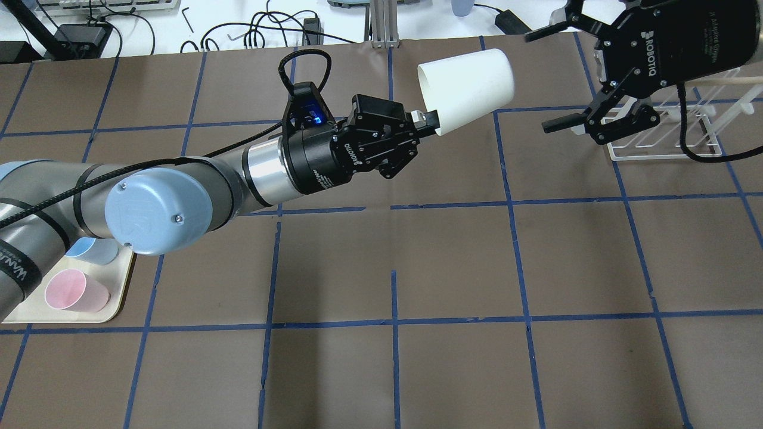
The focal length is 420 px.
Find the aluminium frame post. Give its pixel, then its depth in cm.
(384, 13), 97.1 cm
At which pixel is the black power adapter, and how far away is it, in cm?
(510, 24), 115.2 cm
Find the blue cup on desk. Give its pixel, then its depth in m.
(461, 8), 1.180 m
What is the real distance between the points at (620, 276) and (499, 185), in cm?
29.1
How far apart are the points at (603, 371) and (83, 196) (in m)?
0.805
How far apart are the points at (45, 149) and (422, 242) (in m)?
0.926
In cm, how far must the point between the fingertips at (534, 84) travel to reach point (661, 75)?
11.0
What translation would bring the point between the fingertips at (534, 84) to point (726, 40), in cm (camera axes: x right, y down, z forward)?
13.1, -1.3, -7.7
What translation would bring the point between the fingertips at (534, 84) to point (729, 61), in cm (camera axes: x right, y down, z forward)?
14.4, 0.0, -6.5
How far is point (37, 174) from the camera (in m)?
0.392
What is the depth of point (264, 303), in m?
0.813
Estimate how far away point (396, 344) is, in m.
0.768
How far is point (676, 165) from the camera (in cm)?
89.1
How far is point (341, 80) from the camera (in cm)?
103.7
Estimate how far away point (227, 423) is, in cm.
72.9
